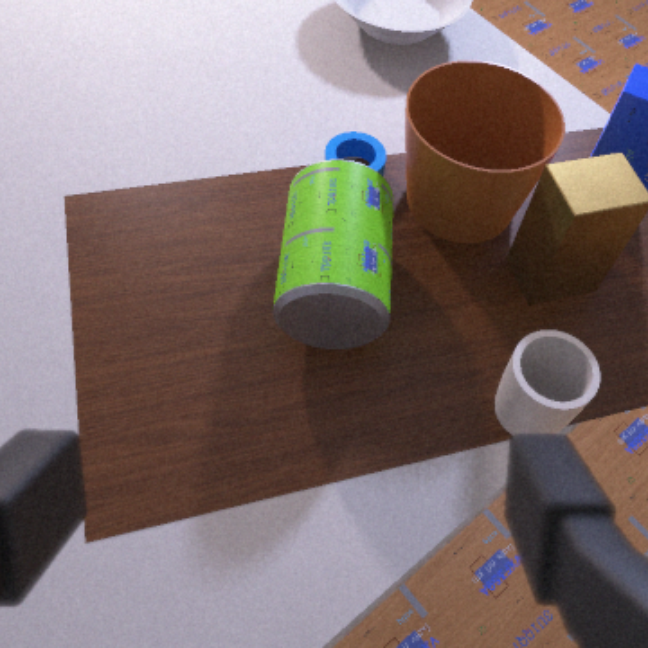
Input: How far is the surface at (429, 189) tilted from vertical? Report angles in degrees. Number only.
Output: 9
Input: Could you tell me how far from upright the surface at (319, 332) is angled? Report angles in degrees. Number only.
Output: 0
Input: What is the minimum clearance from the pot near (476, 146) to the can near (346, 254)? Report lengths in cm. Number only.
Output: 2.2
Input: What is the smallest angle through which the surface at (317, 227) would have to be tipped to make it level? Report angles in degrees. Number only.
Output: 21
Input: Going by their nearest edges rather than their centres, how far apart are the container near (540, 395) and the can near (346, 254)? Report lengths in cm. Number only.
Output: 7.9
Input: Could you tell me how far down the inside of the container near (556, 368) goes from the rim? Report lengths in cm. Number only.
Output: 5.5
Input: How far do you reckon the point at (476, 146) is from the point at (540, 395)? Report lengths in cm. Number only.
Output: 21.7
